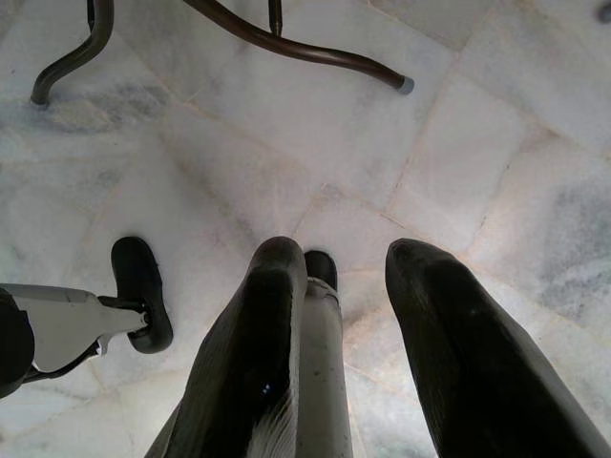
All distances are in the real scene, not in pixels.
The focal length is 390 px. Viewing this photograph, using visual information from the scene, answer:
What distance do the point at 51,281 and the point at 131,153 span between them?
266 mm

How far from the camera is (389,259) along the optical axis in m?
0.106

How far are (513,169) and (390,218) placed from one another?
21.7cm

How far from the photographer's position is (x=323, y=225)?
650mm

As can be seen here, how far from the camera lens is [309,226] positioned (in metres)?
0.651

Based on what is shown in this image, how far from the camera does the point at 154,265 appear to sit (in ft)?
2.157

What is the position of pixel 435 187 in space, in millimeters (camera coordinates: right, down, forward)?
(214, -63, 641)

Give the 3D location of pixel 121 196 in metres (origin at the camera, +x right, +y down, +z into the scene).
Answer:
(-0.323, -0.051, 0.672)

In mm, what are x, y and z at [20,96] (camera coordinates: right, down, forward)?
(-516, -232, 693)

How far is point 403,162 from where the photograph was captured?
645mm

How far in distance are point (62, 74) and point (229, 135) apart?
0.263m

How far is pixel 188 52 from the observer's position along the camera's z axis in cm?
67.5

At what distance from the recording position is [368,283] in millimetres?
642

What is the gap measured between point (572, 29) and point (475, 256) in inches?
16.11

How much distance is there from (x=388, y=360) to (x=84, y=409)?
532mm

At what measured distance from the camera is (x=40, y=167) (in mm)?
685

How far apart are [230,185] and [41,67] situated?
1.349ft

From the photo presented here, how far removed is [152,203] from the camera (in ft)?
2.194
